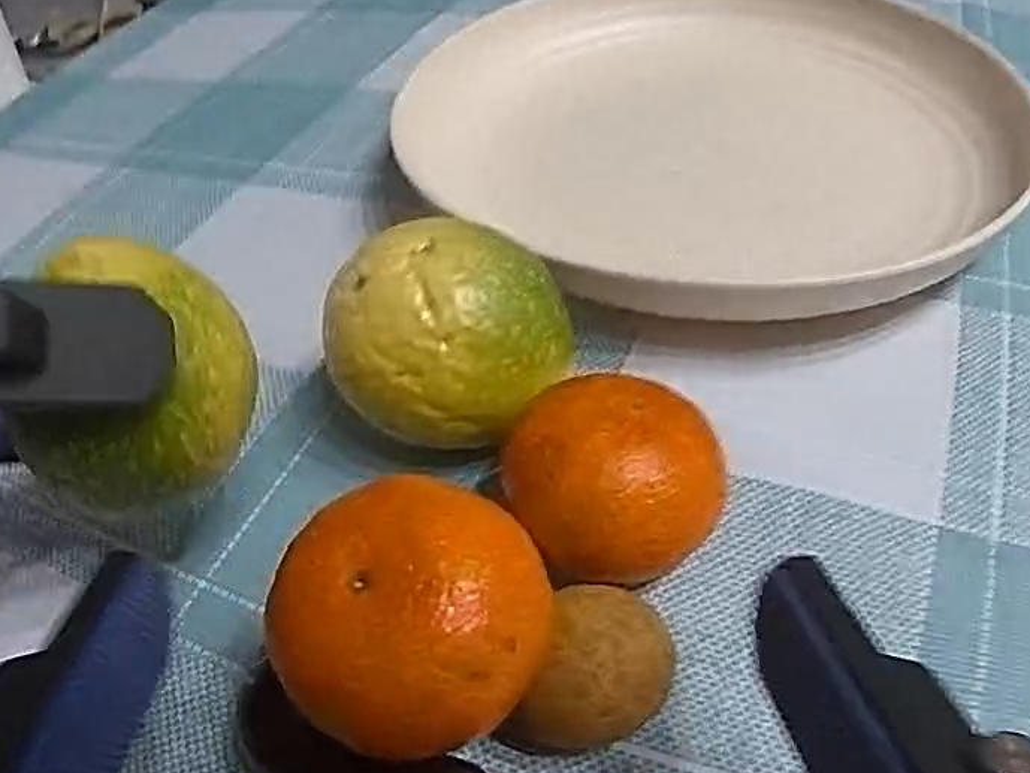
Prompt: If the column index for the big round orange at (405, 628) were accidentally copied from the small tan round fruit at (606, 676), would it be too large or too small, with columns numbered left to right?
Response: Too large.

Prompt: If something is placed just left of the big round orange at (405, 628) in the picture, is it on the side of the big round orange at (405, 628) that faces the small tan round fruit at (606, 676)?
Response: No.

